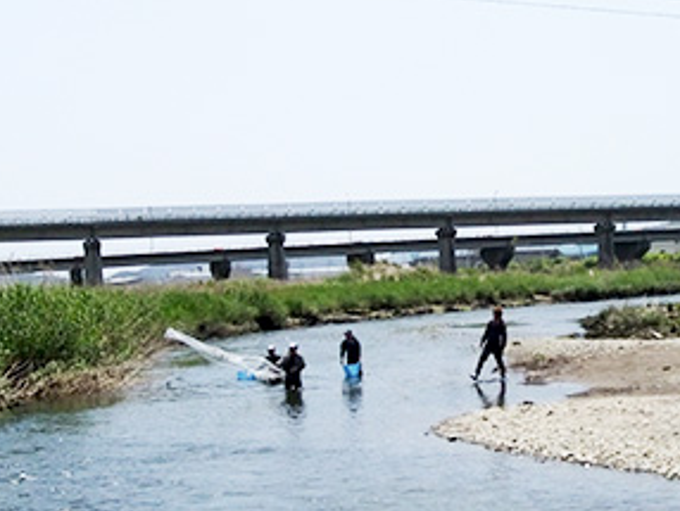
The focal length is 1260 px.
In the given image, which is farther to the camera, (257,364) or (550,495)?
(257,364)

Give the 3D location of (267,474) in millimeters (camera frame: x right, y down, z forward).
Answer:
(-1312, 4025, 23342)

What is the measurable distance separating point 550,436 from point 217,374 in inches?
880

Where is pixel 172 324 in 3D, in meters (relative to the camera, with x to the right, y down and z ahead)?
(-8.06, 3.38, 62.59)

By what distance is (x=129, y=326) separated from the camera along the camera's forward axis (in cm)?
5039

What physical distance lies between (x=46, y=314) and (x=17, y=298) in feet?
3.61

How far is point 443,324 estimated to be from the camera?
70185 mm

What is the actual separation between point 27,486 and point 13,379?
15.8 meters

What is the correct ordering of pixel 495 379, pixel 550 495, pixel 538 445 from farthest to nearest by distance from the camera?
pixel 495 379, pixel 538 445, pixel 550 495

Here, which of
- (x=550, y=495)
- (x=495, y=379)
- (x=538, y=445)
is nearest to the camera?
(x=550, y=495)

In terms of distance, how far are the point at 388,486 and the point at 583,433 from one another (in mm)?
4951

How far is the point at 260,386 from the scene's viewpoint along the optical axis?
40239mm

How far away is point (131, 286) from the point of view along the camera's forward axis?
263 ft

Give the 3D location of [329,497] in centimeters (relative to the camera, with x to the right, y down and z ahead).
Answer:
(-16, 393, 2046)

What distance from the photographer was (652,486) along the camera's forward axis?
19.6m

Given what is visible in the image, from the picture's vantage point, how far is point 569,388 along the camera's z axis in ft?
112

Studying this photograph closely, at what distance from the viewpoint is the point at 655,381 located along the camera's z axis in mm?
33261

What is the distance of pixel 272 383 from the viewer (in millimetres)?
40163

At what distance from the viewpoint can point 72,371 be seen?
1565 inches

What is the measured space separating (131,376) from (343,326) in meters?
31.7

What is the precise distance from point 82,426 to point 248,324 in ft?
129
